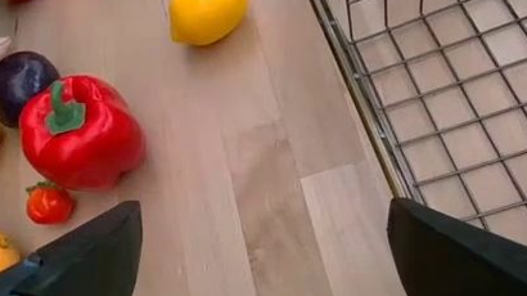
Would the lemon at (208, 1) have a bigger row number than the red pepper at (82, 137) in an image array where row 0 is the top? no
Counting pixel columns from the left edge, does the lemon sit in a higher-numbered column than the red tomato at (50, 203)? yes
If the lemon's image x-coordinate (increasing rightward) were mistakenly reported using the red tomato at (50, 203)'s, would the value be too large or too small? too small
